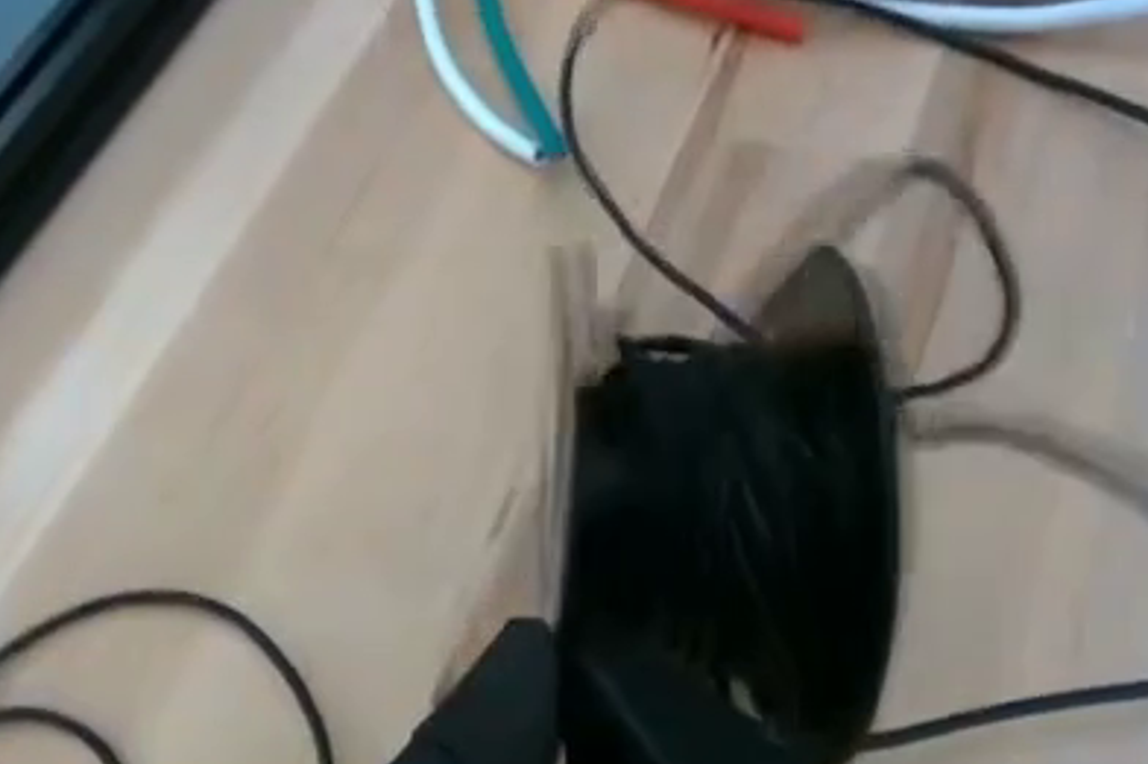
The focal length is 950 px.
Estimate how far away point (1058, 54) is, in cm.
19.4
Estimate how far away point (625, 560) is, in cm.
11.7
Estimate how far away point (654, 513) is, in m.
0.12
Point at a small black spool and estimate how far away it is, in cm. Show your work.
Location: (736, 496)
Opposite edges: (574, 488), (901, 513)
Span in the image = √((901 - 574)² + (513 - 488)²) = 328 px
True span ≈ 4.0 cm
Distance = focal length · true span / span in the image = 950 · 4.0 / 328 = 11.6 cm
